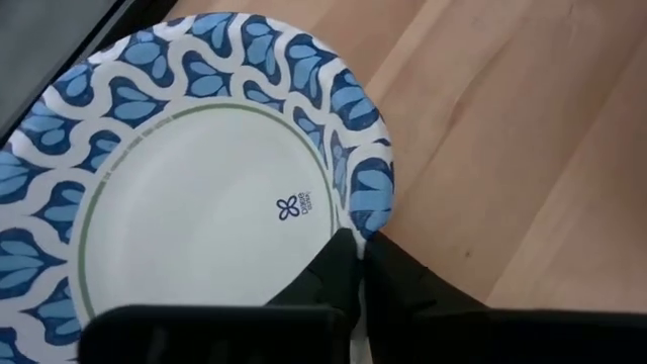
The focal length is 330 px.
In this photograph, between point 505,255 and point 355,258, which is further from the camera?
point 505,255

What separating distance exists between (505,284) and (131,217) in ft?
0.55

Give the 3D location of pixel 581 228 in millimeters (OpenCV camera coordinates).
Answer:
(99, 17, 125)

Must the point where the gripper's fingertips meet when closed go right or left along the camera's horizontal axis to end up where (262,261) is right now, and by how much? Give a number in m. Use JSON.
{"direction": "left", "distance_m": 0.038}

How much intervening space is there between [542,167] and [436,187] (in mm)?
44

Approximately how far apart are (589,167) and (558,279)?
0.05 metres

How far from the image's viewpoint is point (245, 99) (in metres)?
0.16

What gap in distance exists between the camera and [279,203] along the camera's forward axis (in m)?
0.14

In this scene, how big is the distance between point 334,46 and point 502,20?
8.3 centimetres

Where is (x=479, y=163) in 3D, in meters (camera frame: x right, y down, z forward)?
(0.066, -0.009, 0.140)

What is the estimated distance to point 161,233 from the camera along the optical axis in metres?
0.15

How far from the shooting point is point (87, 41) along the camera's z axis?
0.20 metres

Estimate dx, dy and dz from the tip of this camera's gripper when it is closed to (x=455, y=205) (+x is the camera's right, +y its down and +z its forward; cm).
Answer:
(4.4, -1.0, 2.8)

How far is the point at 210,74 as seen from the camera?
15.4 centimetres

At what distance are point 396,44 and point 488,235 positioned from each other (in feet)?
0.33

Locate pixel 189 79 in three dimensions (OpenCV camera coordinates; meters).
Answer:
(-0.066, -0.051, 0.156)

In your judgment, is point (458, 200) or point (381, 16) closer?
point (458, 200)

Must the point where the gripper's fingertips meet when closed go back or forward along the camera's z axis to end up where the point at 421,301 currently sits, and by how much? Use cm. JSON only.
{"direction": "back", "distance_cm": 4.9}

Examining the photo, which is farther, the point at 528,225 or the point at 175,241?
the point at 175,241

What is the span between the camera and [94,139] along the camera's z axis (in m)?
0.16

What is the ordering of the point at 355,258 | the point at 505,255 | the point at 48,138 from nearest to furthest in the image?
the point at 355,258
the point at 505,255
the point at 48,138

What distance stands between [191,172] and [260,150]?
0.120 feet

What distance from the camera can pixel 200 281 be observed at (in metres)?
0.15

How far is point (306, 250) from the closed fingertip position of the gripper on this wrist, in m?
0.03

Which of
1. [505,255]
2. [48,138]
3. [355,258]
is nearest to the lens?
[355,258]

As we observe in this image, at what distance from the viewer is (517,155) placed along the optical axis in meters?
0.14

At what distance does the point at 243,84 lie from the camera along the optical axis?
0.15 metres
